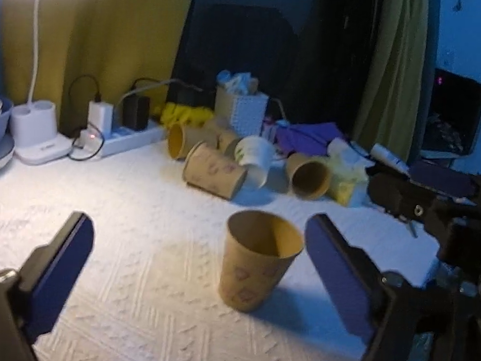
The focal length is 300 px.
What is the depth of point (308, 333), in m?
0.229
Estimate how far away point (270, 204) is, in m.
0.461
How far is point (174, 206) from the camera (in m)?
0.415
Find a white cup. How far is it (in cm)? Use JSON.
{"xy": [253, 154], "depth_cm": 49.5}
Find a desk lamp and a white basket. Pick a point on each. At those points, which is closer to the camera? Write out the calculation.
Desk lamp: at (38, 140), depth ~ 47.3 cm
White basket: at (246, 112), depth ~ 67.8 cm
Depths: 47.3 < 67.8
Answer: desk lamp
